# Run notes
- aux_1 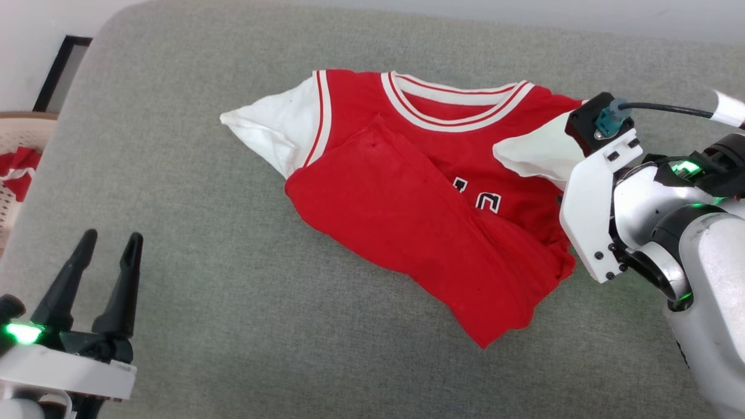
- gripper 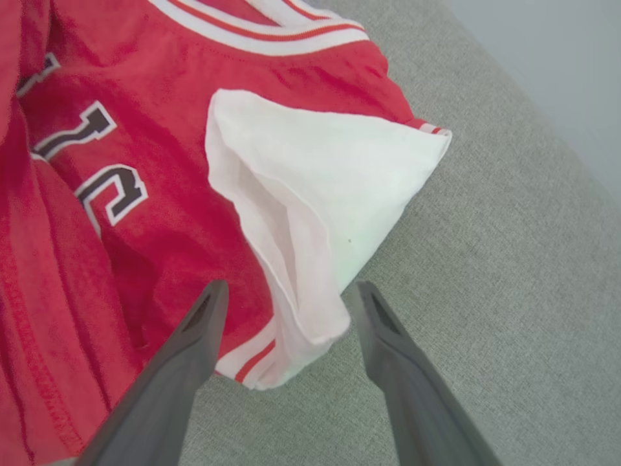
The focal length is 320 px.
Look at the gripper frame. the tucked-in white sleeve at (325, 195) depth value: 136 mm.
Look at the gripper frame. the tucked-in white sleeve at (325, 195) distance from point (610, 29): 321 mm.
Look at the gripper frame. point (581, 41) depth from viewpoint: 292 mm.
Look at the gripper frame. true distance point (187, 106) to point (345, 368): 144 mm.
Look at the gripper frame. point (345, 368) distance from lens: 159 mm.
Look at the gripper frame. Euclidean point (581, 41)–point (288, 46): 297 mm.
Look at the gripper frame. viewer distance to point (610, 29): 272 mm.
